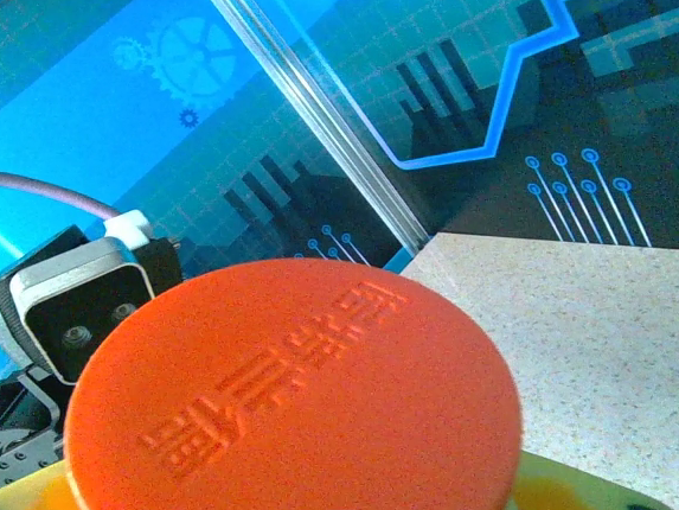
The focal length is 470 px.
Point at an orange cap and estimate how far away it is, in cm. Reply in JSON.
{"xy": [288, 409], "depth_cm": 5.4}
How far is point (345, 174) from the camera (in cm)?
84.7
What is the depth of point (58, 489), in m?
0.06
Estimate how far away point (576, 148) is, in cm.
48.0
